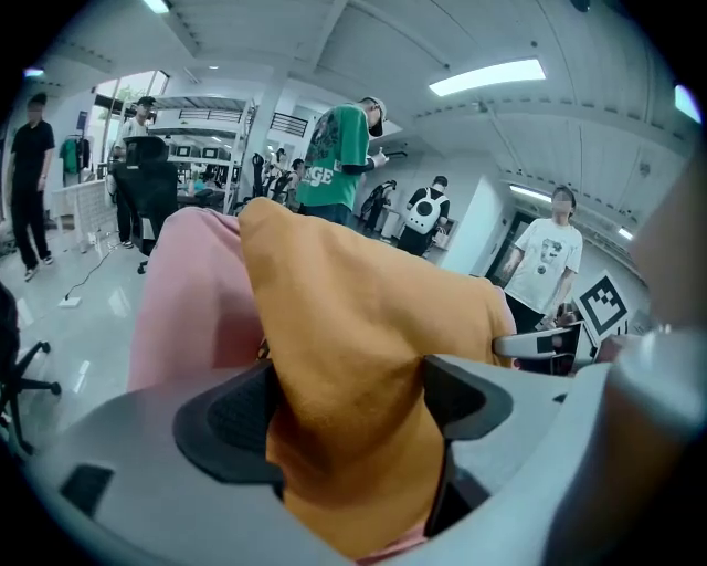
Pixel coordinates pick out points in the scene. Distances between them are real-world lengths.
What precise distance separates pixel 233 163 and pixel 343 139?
1.77 m

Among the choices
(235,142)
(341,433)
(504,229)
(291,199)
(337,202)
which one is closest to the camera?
(341,433)

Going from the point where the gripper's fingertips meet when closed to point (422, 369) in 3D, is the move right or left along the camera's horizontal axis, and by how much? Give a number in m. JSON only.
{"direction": "right", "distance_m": 0.043}

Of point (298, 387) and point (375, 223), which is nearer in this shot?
point (298, 387)

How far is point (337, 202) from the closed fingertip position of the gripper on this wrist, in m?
0.97

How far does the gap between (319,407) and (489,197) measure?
4.52m

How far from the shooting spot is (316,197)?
907 mm

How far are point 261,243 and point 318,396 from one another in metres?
0.11

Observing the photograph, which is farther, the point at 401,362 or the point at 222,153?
the point at 222,153

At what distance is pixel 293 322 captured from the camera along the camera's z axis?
0.10 meters

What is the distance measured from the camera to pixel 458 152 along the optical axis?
2.74 m

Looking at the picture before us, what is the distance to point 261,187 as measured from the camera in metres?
2.04

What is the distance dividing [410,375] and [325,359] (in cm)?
6.1

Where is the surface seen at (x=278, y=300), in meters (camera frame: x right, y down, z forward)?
(-0.048, 0.013, 0.105)

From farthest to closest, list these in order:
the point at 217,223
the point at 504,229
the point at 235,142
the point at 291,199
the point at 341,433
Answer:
the point at 504,229 > the point at 291,199 > the point at 235,142 > the point at 217,223 > the point at 341,433

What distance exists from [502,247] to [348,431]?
6.16 metres

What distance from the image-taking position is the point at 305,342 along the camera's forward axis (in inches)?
3.92

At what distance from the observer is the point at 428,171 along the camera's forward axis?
3.45 m

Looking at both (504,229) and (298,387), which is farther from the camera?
(504,229)

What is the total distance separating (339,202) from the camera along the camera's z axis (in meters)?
0.94

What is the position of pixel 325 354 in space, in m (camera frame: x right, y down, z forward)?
(-0.016, 0.046, 0.098)

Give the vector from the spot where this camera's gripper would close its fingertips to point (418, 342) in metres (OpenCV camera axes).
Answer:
(0.041, -0.008, 0.004)

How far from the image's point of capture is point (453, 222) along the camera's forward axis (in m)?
2.99

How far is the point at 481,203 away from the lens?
9.247 feet

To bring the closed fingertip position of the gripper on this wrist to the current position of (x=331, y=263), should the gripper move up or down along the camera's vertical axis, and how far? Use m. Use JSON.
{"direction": "up", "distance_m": 0.065}

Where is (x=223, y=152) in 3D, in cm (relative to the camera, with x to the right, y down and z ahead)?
(-166.4, -167.3, 151.6)

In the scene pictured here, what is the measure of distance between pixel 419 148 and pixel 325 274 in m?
5.21
